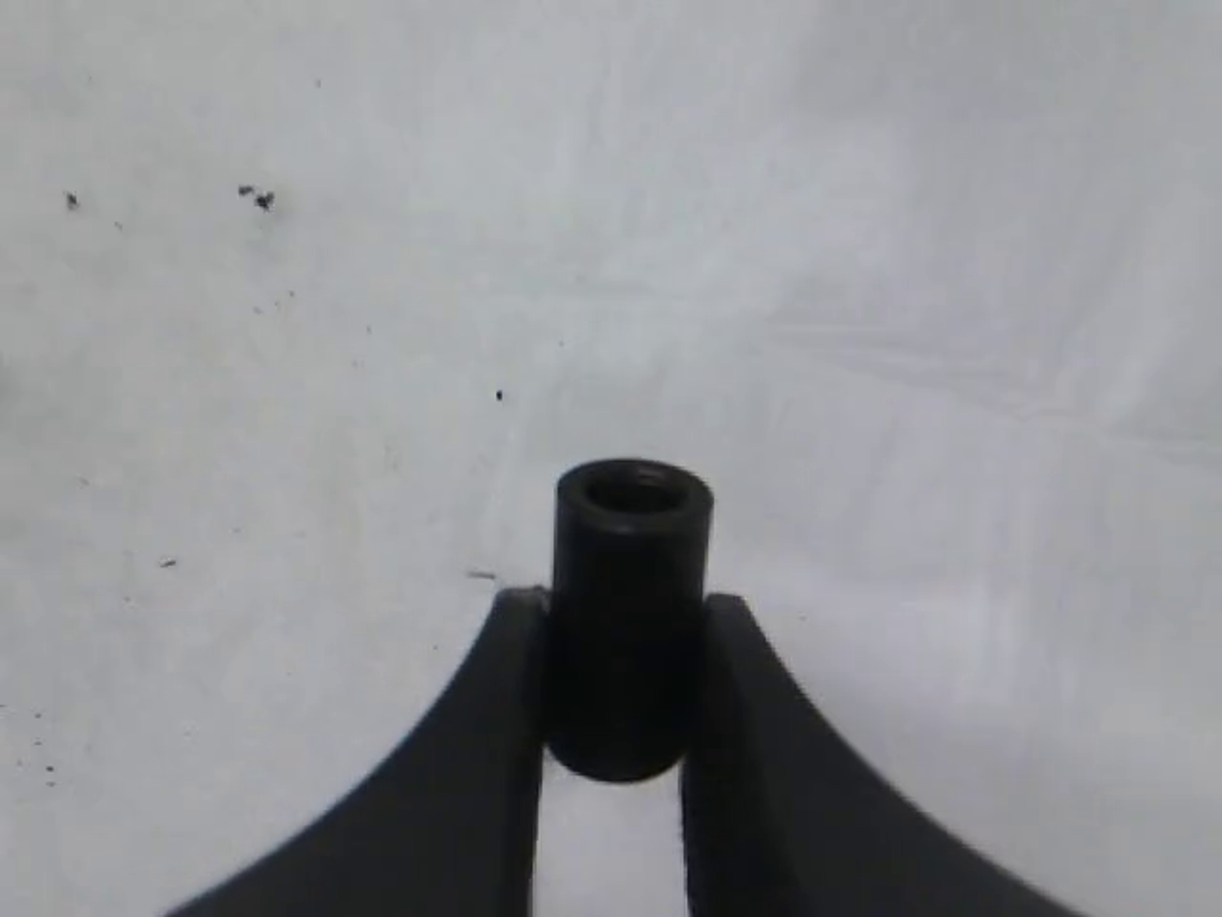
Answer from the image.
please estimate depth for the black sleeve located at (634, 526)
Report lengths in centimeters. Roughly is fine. 10cm.
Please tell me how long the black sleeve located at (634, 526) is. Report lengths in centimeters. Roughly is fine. 4cm.
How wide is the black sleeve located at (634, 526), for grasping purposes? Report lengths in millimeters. 17mm.
